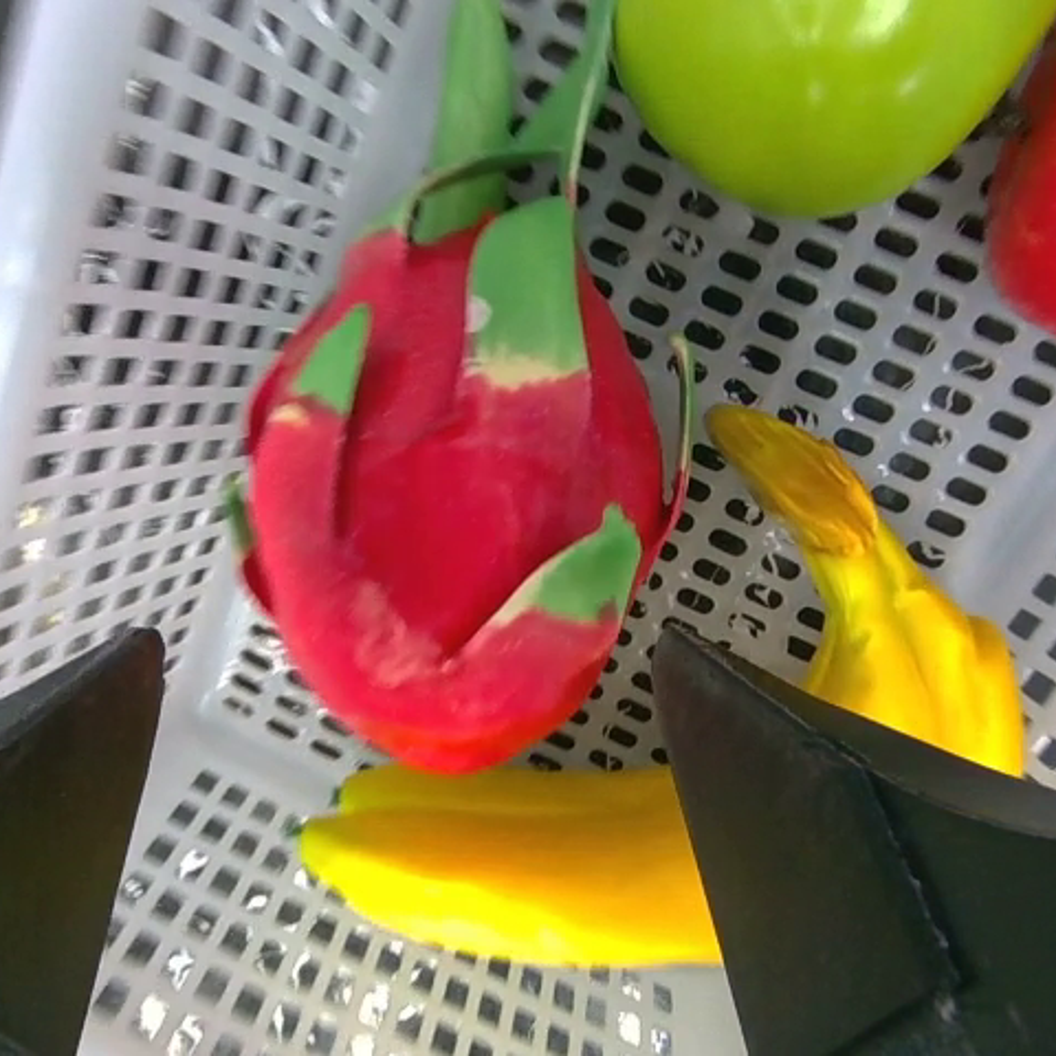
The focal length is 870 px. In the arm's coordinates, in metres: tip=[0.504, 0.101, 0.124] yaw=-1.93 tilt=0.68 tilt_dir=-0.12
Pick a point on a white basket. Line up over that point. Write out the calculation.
White basket: pixel (190, 152)
Going straight down, the gripper lands at: (419, 625)
Offset right in the image ≈ -0.048 m
Offset up in the image ≈ 0.089 m
Image right, in the arm's axes = (cos(yaw), sin(yaw)) = (cos(-1.93), sin(-1.93)) = (-0.352, -0.936)
Image up, in the arm's axes = (-sin(yaw), cos(yaw)) = (0.936, -0.352)
Move = offset right · image right + offset up · image up = -0.048 · (-0.352, -0.936) + 0.089 · (0.936, -0.352) = (0.100, 0.014) m
New position = tip + move = (0.504, 0.101) + (0.100, 0.014) = (0.604, 0.115) m
Distance to move = √(0.100² + 0.014²) = 0.101 m
Lined up before the move (within 0.02 m)? 0.101 ≥ 0.02, so no
